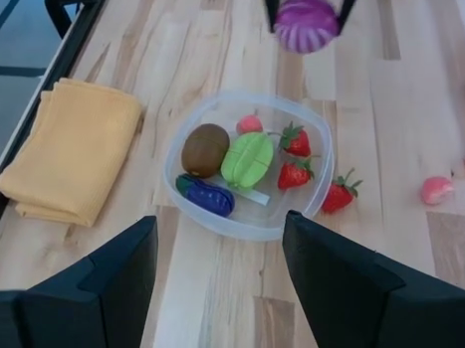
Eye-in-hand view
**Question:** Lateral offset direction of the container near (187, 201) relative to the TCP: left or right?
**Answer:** It's left for the container near (187, 201).

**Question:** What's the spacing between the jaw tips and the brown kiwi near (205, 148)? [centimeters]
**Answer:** About 25 cm from the brown kiwi near (205, 148).

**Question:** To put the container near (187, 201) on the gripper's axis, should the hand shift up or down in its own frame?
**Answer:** The gripper should go down.

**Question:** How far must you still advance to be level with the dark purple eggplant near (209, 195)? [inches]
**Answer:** That'd be 9 in.

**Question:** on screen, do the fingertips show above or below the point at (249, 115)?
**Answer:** The fingertips appear below the point at (249, 115) in the image.

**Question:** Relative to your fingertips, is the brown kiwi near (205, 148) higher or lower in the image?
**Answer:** In the image, the brown kiwi near (205, 148) appears higher than the fingertips.

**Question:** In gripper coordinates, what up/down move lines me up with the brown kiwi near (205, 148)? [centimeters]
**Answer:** Shift 4 cm down.

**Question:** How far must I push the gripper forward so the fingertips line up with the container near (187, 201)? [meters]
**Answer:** 0.20 m ahead.

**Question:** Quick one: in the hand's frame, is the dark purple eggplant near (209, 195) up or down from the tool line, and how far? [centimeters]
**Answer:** Move 8 cm down.

